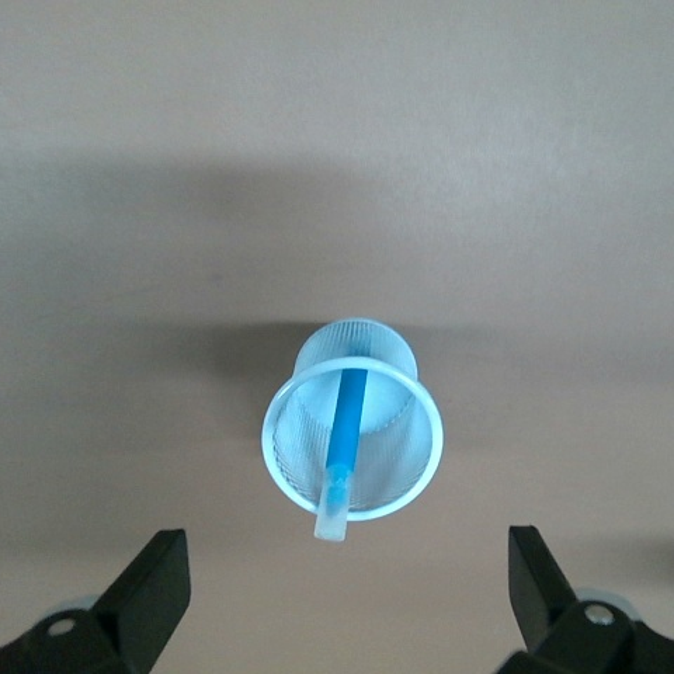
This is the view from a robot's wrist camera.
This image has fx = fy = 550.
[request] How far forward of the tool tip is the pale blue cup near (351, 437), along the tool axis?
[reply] About 12.6 cm.
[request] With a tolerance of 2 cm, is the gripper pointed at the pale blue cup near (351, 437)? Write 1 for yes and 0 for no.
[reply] 1
